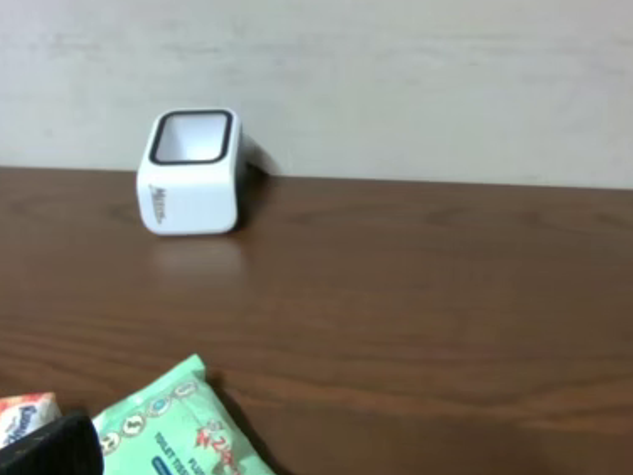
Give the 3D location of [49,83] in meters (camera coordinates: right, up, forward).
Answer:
(-0.296, 0.172, 0.649)

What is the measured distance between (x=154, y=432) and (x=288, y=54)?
16.12 inches

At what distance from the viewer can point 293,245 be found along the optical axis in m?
0.496

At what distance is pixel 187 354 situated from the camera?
0.372 metres

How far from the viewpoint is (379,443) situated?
293 millimetres

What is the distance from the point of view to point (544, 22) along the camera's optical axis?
49.8cm

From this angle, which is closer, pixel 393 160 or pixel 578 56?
pixel 578 56

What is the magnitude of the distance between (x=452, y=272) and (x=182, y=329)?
21.3 centimetres

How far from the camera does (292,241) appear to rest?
499mm

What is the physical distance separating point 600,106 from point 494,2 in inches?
5.76

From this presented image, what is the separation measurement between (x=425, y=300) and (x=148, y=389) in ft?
0.663

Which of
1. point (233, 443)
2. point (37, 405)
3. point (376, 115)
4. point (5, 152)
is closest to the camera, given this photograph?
point (233, 443)

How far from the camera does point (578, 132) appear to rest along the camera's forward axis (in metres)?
0.535

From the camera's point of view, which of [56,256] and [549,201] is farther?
[549,201]

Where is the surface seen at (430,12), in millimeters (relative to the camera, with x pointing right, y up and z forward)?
(109, 214, 519)

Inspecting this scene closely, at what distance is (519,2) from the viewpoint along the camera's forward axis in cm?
49.6

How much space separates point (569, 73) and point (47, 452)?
549mm

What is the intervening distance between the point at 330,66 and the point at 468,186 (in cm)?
19.2

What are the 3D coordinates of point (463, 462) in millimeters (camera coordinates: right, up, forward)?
(78, -118, 277)

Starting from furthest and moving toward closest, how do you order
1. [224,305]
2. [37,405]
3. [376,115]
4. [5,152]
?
[5,152] > [376,115] > [224,305] > [37,405]

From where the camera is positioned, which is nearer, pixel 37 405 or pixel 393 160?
pixel 37 405

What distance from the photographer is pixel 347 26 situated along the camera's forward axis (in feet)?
1.781

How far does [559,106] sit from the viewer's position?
0.528m
